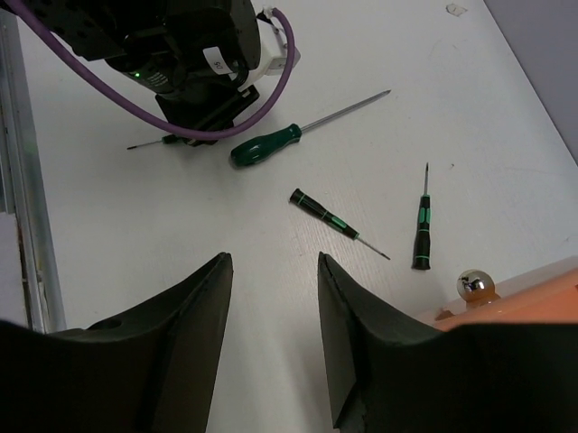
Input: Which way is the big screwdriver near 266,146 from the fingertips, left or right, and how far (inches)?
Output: About 1.0 inches left.
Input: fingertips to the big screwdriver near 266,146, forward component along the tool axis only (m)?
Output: Close to 0.279 meters.
